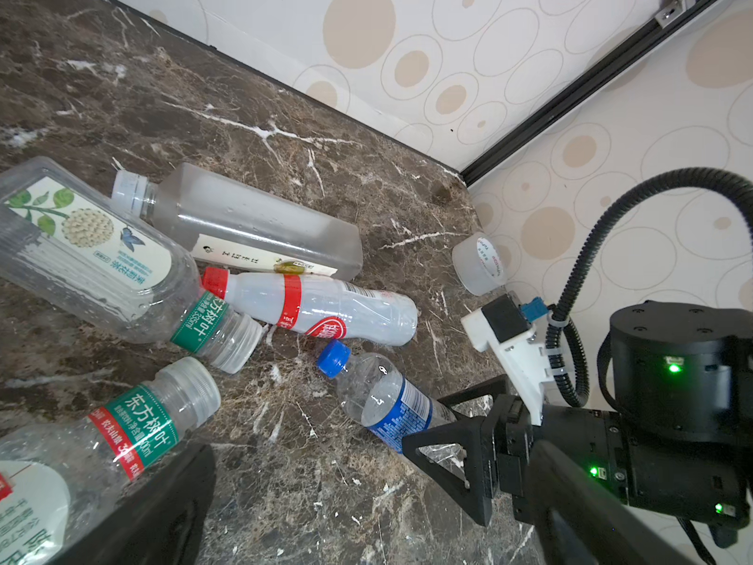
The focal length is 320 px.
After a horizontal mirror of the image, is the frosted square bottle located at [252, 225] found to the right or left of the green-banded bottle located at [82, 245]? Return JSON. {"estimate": "left"}
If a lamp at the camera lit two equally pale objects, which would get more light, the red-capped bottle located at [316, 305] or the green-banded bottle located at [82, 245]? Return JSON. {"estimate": "the green-banded bottle"}
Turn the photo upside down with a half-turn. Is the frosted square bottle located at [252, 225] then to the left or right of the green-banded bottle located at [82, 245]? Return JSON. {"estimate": "left"}
